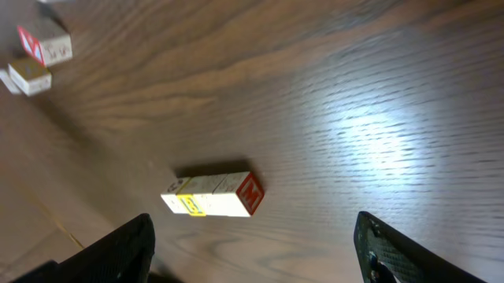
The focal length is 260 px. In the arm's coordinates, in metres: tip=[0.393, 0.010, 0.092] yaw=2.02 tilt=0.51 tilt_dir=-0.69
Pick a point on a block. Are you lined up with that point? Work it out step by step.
Block: pixel (46, 42)
Spot straight below the gripper: (320, 111)
Error right in the picture ≈ -0.265 m
Error up in the picture ≈ 0.018 m
Picture right, in the arm's axes = (cos(yaw), sin(yaw)) = (cos(2.02), sin(2.02)) = (-0.434, 0.901)
Picture up, in the arm's axes = (-sin(yaw), cos(yaw)) = (-0.901, -0.434)
Move = error right × picture right + error up × picture up = -0.265 × (-0.434, 0.901) + 0.018 × (-0.901, -0.434) = (0.099, -0.247) m
Target = tip + move = (0.393, 0.010) + (0.099, -0.247) = (0.492, -0.237) m
Length of the move = √(0.099² + (-0.247)²) = 0.266 m
Lined up (within 0.02 m)? 0.266 ≥ 0.02, so no
